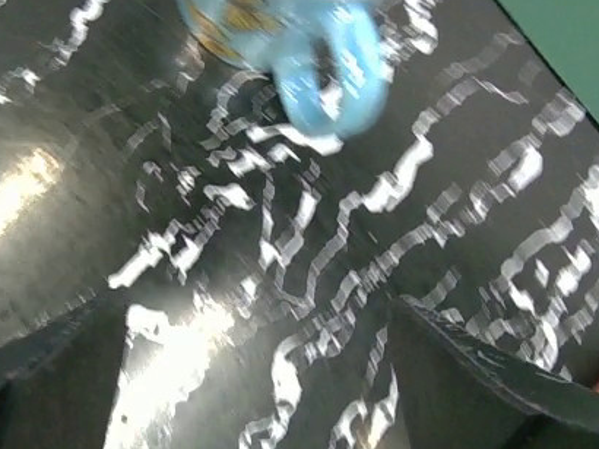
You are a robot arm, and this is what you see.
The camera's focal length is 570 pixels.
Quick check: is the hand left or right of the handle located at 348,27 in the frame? left
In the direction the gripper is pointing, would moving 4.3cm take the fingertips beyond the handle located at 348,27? no
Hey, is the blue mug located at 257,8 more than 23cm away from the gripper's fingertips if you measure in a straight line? no
